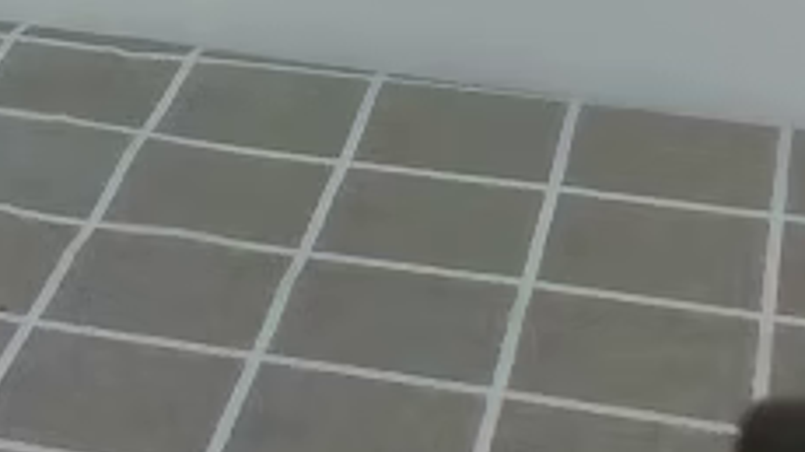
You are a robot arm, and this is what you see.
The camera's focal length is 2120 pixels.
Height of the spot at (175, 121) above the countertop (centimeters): 0.0
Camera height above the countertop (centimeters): 24.6
